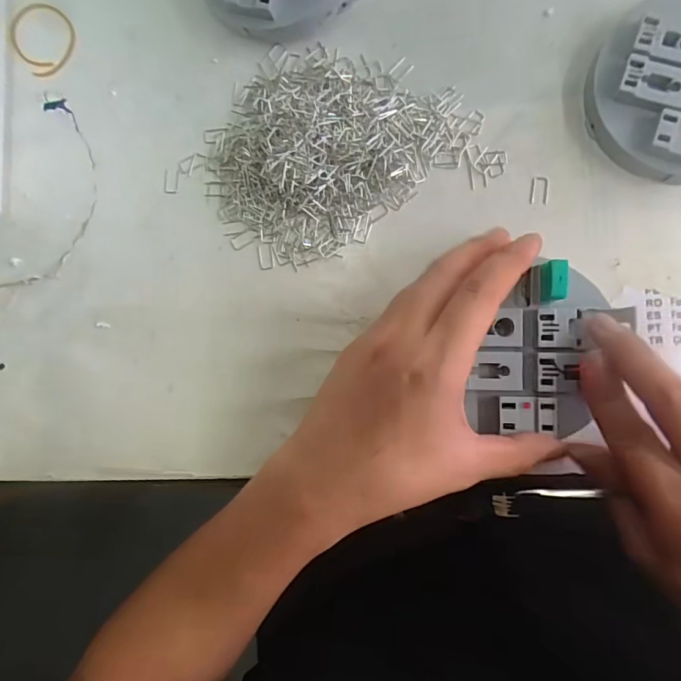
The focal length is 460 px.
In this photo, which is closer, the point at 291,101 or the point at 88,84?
the point at 291,101

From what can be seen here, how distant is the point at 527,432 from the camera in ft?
0.809

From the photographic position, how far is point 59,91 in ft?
0.989

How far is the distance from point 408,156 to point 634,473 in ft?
0.673

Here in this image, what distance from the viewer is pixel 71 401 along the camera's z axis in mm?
286

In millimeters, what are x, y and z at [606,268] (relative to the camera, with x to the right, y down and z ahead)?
(153, -41, 269)

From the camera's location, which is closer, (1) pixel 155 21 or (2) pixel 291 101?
(2) pixel 291 101

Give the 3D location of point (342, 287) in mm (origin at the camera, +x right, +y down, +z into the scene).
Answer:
(1, -32, 283)

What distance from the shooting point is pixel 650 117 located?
24.9 centimetres

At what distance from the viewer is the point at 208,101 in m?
0.294

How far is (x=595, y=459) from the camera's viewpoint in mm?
237

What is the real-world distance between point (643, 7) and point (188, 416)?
1.149 feet

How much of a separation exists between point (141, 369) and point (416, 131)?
0.222 metres

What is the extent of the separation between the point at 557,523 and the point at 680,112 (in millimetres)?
295

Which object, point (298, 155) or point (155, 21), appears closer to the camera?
point (298, 155)

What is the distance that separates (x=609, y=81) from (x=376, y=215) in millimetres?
144

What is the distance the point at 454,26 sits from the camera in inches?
11.12

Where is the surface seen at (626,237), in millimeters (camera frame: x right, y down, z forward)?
(164, -59, 269)

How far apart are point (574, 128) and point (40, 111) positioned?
33.4 cm

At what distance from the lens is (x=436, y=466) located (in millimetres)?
215

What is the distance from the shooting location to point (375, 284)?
283mm
